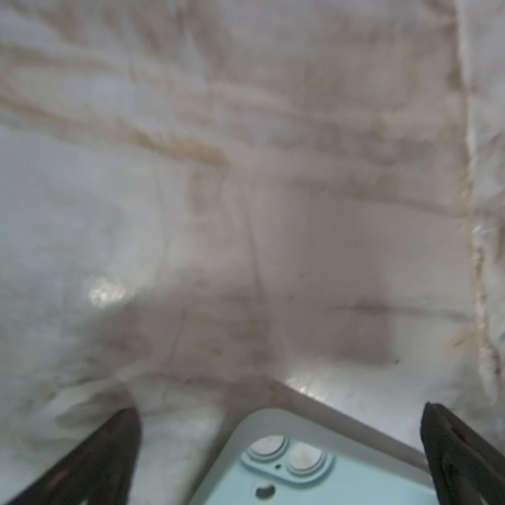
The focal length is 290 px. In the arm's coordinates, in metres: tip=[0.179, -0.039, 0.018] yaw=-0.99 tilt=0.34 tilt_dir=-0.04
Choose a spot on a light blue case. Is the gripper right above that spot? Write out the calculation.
Light blue case: pixel (356, 475)
Going straight down, the gripper lands at: (271, 406)
Offset right in the picture: about 0.033 m
Offset up in the picture: about -0.031 m
Picture right, in the arm's axes = (cos(yaw), sin(yaw)) = (cos(-0.99), sin(-0.99)) = (0.549, -0.836)
Picture up, in the arm's axes = (-sin(yaw), cos(yaw)) = (0.836, 0.549)
Move = offset right * picture right + offset up * picture up = 0.033 * (0.549, -0.836) + (-0.031) * (0.836, 0.549) = (-0.008, -0.045) m
Goal = tip + move = (0.179, -0.039) + (-0.008, -0.045) = (0.171, -0.084) m
Length of the move = sqrt((-0.008)^2 + (-0.045)^2) = 0.046 m
Lined up (within 0.02 m)? 0.046 >= 0.02, so no
